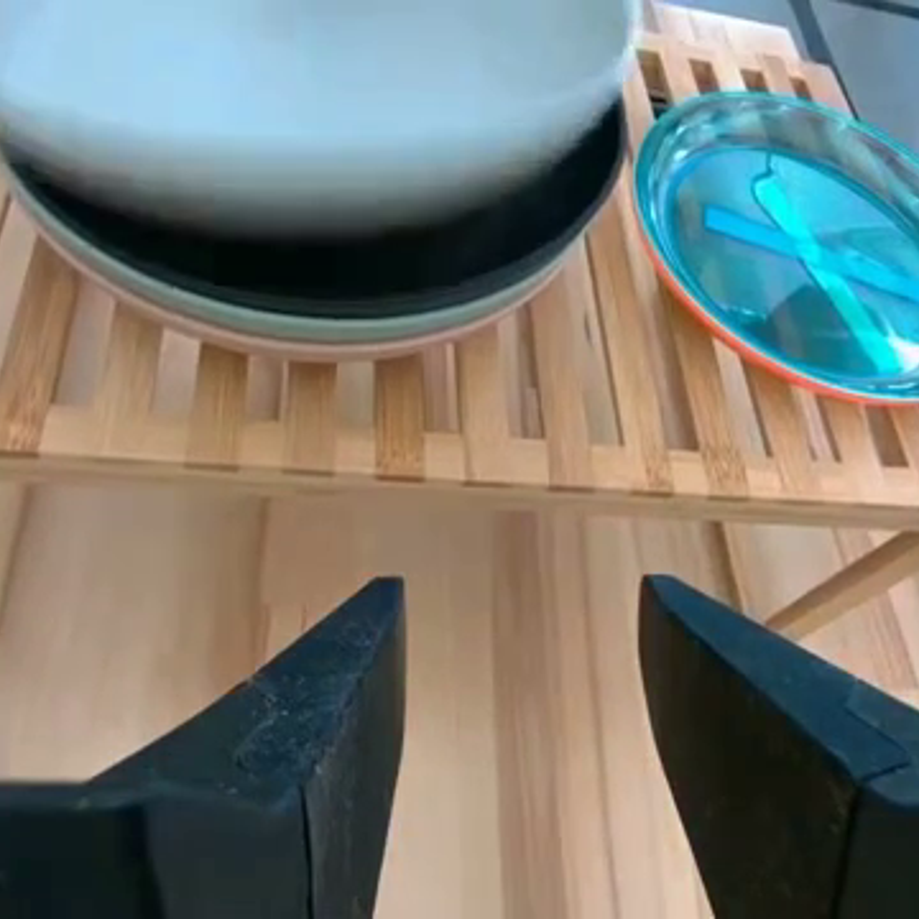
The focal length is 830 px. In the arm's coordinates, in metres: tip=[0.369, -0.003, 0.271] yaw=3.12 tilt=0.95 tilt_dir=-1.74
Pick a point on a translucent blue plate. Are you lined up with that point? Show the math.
Translucent blue plate: pixel (825, 251)
Spot straight below the gripper: (340, 873)
Offset right in the image ≈ 0.162 m
Offset up in the image ≈ 0.209 m
Image right, in the arm's axes = (cos(yaw), sin(yaw)) = (cos(3.12), sin(3.12)) = (-1.000, 0.022)
Image up, in the arm's axes = (-sin(yaw), cos(yaw)) = (-0.022, -1.000)
Move = offset right × image right + offset up × image up = 0.162 × (-1.000, 0.022) + 0.209 × (-0.022, -1.000) = (-0.167, -0.205) m
Goal = tip + move = (0.369, -0.003) + (-0.167, -0.205) = (0.202, -0.208) m
Length of the move = √((-0.167)² + (-0.205)²) = 0.264 m
Lined up (within 0.02 m)? 0.264 ≥ 0.02, so no
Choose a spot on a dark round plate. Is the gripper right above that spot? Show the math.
Dark round plate: pixel (404, 271)
Spot straight below the gripper: (340, 873)
Offset right in the image ≈ -0.012 m (as if seen from straight overhead; perspective puts the point's pixel right of the landing spot)
Offset up in the image ≈ 0.121 m
Image right, in the arm's axes = (cos(yaw), sin(yaw)) = (cos(3.12), sin(3.12)) = (-1.000, 0.022)
Image up, in the arm's axes = (-sin(yaw), cos(yaw)) = (-0.022, -1.000)
Move = offset right × image right + offset up × image up = -0.012 × (-1.000, 0.022) + 0.121 × (-0.022, -1.000) = (0.009, -0.121) m
Goal = tip + move = (0.369, -0.003) + (0.009, -0.121) = (0.378, -0.124) m
Length of the move = √(0.009² + (-0.121)²) = 0.121 m
Lined up (within 0.02 m)? 0.121 ≥ 0.02, so no
